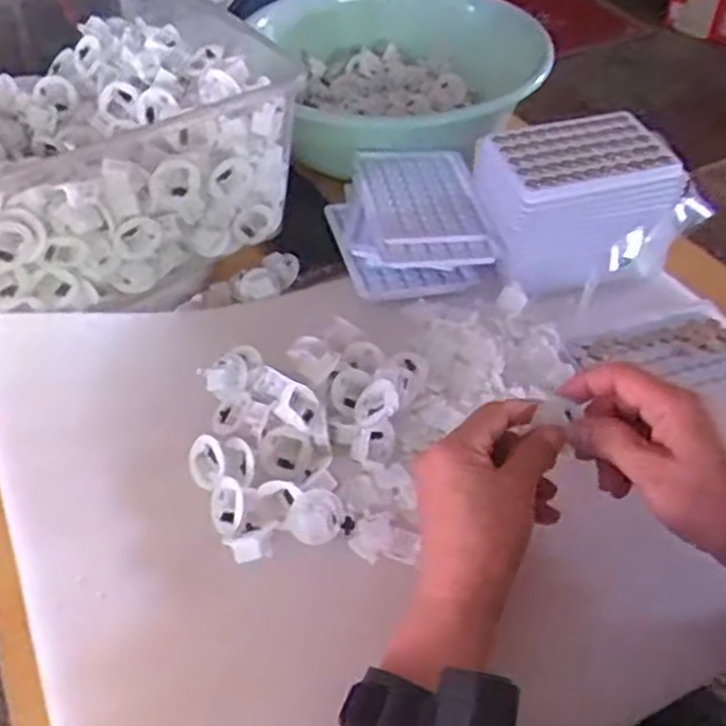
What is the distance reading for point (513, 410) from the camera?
0.437 m

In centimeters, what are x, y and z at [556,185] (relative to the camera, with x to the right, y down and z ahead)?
(13.7, -12.6, 54.0)

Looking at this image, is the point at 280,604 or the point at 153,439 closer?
the point at 280,604

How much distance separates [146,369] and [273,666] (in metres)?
0.216

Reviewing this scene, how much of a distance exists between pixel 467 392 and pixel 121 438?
22.6 centimetres

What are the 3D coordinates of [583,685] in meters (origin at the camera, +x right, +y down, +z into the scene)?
(0.120, 0.176, 0.417)

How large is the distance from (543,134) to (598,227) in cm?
8.6

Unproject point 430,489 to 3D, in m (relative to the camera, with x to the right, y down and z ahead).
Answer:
(0.036, 0.067, 0.402)

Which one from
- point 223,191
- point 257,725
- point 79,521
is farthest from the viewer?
point 223,191

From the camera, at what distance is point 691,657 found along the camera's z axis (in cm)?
42.1

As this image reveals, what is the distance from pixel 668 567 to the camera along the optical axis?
438 millimetres

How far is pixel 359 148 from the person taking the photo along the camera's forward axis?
2.175 ft

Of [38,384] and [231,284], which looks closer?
[38,384]

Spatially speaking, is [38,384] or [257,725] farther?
[38,384]

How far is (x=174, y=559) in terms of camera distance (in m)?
0.438

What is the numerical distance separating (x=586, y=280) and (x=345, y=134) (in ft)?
0.775

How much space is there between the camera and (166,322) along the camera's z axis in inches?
21.32

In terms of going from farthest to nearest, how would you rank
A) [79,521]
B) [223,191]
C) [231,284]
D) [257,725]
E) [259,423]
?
[231,284] → [223,191] → [259,423] → [79,521] → [257,725]

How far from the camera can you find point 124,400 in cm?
49.9

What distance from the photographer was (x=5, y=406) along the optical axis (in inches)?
17.96

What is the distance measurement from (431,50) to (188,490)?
0.703 m

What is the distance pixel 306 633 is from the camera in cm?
42.3

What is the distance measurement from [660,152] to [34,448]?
0.473 m
